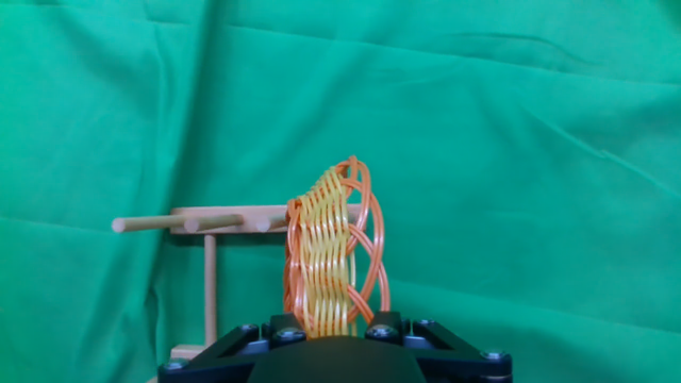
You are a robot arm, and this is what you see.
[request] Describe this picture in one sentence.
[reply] A black gripper is at a woven yellow and orange item beside a wooden stand with pegs, over a green cloth.
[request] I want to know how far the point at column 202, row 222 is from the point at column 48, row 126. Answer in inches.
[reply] 6.4 inches.
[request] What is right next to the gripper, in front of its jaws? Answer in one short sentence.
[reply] A woven yellow and orange item is right in front of the gripper's jaws.
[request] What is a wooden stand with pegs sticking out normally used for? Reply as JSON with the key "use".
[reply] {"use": "hanging or holding items such as mugs"}
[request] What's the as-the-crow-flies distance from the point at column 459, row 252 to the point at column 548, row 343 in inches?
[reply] 3.7 inches.
